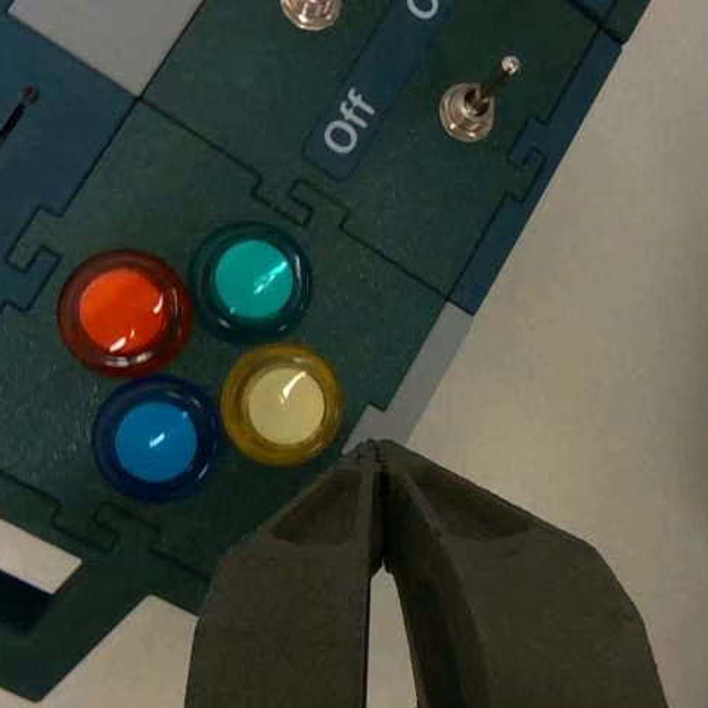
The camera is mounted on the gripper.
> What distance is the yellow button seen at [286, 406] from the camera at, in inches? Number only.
6.6
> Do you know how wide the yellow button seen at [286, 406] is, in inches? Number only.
1.3
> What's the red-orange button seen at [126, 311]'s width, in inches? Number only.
1.3
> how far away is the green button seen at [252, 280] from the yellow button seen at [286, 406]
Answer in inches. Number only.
1.3
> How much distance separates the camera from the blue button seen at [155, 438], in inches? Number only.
6.2
